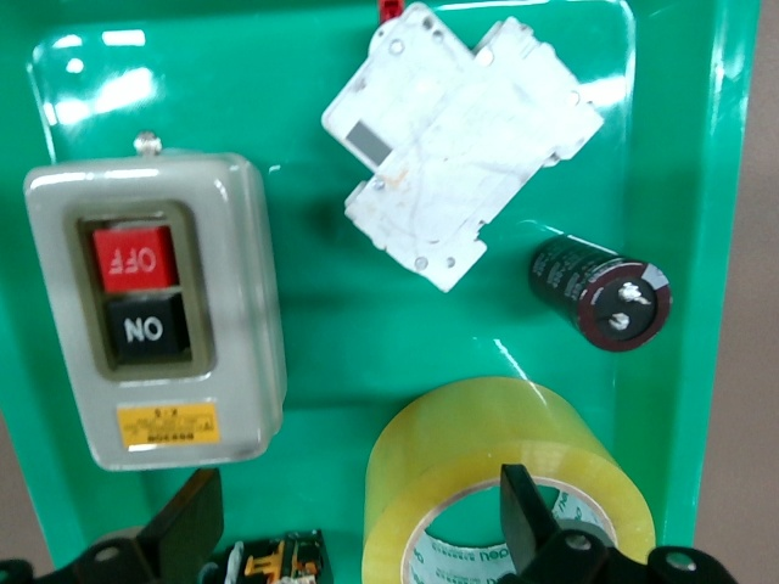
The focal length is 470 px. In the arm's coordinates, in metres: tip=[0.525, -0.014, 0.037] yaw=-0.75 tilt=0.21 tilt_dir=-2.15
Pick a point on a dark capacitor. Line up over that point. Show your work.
Dark capacitor: at (603, 292)
Going straight down, the gripper lands at: (365, 409)
Gap right in the image ≈ 0.075 m
Gap up in the image ≈ 0.066 m
Image right, in the arm's axes = (cos(yaw), sin(yaw)) = (cos(-0.75), sin(-0.75)) = (0.732, -0.682)
Image up, in the arm's axes = (-sin(yaw), cos(yaw)) = (0.682, 0.732)
Move = gap right × image right + gap up × image up = 0.075 × (0.732, -0.682) + 0.066 × (0.682, 0.732) = (0.100, -0.003) m
New position = tip + move = (0.525, -0.014) + (0.100, -0.003) = (0.625, -0.017) m
Length of the move = √(0.100² + (-0.003)²) = 0.100 m
Lined up before the move (within 0.02 m)? 0.100 ≥ 0.02, so no
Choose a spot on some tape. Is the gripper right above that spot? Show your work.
Tape: at (486, 426)
Going straight down, the gripper lands at: (365, 409)
Gap right in the image ≈ 0.045 m
Gap up in the image ≈ 0.010 m, after correcting for the viewing angle (in raw pixels, the point is below the landing spot)
Image right, in the arm's axes = (cos(yaw), sin(yaw)) = (cos(-0.75), sin(-0.75)) = (0.732, -0.682)
Image up, in the arm's axes = (-sin(yaw), cos(yaw)) = (0.682, 0.732)
Move = gap right × image right + gap up × image up = 0.045 × (0.732, -0.682) + 0.010 × (0.682, 0.732) = (0.040, -0.023) m
New position = tip + move = (0.525, -0.014) + (0.040, -0.023) = (0.565, -0.037) m
Length of the move = √(0.040² + (-0.023)²) = 0.046 m
Lined up (within 0.02 m)? 0.046 ≥ 0.02, so no
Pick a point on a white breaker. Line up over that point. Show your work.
White breaker: at (457, 135)
Going straight down, the gripper lands at: (365, 409)
Gap right in the image ≈ 0.032 m
Gap up in the image ≈ 0.113 m
Image right, in the arm's axes = (cos(yaw), sin(yaw)) = (cos(-0.75), sin(-0.75)) = (0.732, -0.682)
Image up, in the arm's axes = (-sin(yaw), cos(yaw)) = (0.682, 0.732)
Move = gap right × image right + gap up × image up = 0.032 × (0.732, -0.682) + 0.113 × (0.682, 0.732) = (0.100, 0.061) m
New position = tip + move = (0.525, -0.014) + (0.100, 0.061) = (0.625, 0.047) m
Length of the move = √(0.100² + 0.061²) = 0.117 m
Lined up before the move (within 0.02 m)? 0.117 ≥ 0.02, so no
